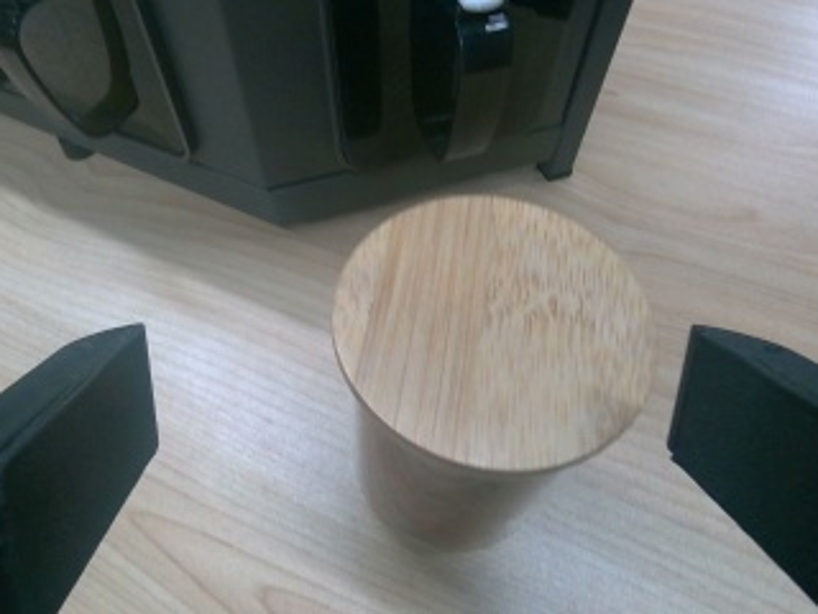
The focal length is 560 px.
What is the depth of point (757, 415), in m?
0.075
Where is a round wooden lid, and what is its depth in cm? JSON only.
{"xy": [492, 336], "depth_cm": 10.2}
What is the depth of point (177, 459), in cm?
16.9
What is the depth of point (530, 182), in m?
0.230
